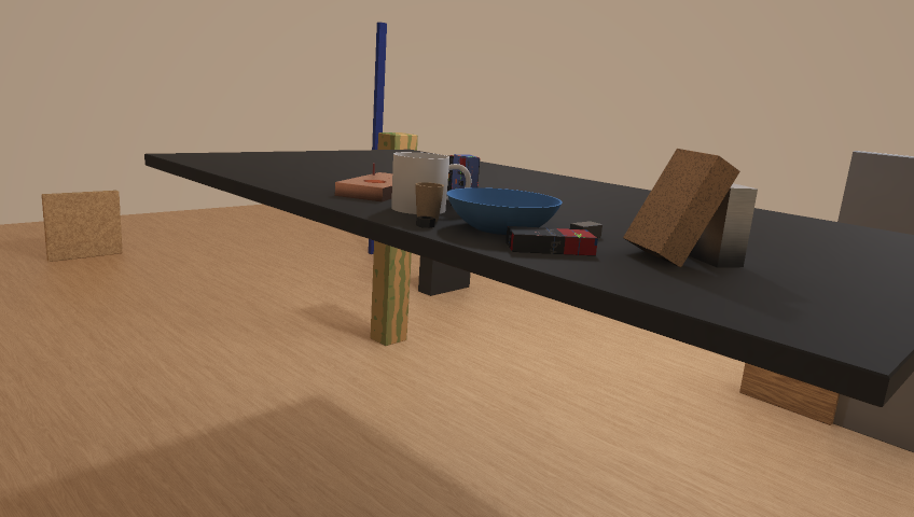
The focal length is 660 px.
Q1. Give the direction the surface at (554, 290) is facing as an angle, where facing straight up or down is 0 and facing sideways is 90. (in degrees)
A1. 90 degrees

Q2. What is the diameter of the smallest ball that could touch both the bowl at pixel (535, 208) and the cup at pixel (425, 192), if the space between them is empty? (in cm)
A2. 1.0 cm

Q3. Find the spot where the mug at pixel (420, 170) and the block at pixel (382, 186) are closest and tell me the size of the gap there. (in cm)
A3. 3.9 cm

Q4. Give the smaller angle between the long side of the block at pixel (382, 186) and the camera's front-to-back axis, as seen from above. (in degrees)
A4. 17 degrees

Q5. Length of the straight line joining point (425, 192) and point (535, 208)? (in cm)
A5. 18.8 cm

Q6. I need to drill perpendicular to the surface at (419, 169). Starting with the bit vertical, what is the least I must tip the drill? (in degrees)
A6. 90 degrees

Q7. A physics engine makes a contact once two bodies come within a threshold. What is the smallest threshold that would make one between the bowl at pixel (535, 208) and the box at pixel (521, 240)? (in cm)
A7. 1.8 cm

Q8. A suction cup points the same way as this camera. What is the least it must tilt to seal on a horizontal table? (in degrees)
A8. 76 degrees

